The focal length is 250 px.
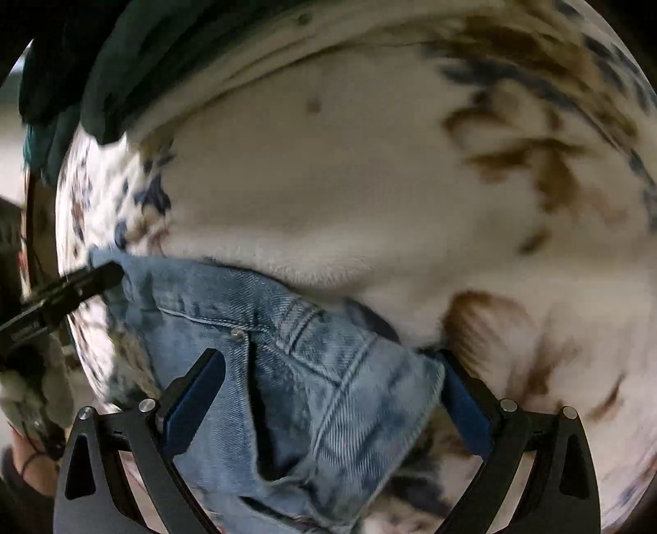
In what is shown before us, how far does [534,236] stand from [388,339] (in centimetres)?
6.9

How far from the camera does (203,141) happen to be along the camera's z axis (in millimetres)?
101

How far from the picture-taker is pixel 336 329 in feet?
0.296

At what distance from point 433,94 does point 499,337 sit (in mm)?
92

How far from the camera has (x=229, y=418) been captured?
113 millimetres

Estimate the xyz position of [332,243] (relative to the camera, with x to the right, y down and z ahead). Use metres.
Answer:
(0.001, -0.012, 0.091)

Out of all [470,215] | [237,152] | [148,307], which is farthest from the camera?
[148,307]

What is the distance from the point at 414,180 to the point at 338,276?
0.045m

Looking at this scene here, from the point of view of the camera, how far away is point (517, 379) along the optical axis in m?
0.074

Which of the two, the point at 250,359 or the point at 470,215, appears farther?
the point at 250,359

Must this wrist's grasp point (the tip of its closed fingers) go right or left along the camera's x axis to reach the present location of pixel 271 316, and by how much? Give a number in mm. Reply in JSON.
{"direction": "left", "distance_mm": 25}

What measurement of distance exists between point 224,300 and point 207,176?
6.0 centimetres

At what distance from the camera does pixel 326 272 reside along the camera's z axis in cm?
9.5

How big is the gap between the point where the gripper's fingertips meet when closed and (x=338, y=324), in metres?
0.044

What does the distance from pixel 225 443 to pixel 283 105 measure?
0.579 feet

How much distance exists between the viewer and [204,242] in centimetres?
11.0

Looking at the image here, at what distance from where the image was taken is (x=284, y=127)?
0.086 m

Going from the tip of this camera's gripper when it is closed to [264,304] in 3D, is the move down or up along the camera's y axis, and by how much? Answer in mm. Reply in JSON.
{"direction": "up", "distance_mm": 25}

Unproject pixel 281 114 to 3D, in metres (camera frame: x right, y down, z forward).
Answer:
(-0.019, -0.066, 0.085)

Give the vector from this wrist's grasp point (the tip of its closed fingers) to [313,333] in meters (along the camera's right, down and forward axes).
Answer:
(-0.007, -0.015, -0.037)

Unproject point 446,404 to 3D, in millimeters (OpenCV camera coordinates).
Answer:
(47, 51, 82)

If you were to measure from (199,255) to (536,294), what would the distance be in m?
0.149

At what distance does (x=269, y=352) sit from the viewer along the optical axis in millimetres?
105

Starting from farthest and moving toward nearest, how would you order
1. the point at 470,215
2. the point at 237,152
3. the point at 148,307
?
the point at 148,307
the point at 237,152
the point at 470,215

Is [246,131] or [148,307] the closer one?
[246,131]

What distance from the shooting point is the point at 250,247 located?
0.103 meters

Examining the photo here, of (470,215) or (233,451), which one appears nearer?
(470,215)
